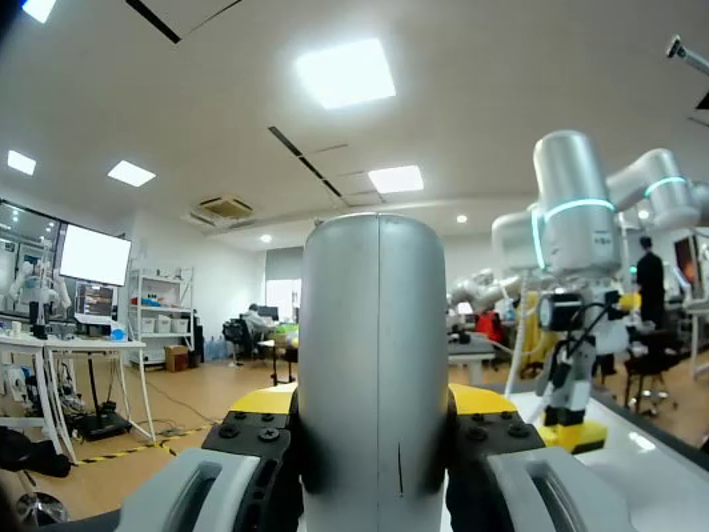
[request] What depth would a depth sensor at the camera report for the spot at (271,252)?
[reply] Approximately 5.86 m.
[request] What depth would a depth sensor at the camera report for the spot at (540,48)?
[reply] Approximately 1.19 m.
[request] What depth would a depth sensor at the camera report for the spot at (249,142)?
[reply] Approximately 2.49 m.
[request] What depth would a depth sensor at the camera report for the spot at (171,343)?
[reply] Approximately 3.85 m.
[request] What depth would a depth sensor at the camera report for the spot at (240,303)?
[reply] Approximately 5.42 m.
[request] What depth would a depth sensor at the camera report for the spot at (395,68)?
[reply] Approximately 1.66 m.
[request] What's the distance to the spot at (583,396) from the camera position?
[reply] Approximately 0.19 m.
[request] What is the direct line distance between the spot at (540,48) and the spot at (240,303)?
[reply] Approximately 6.00 m.
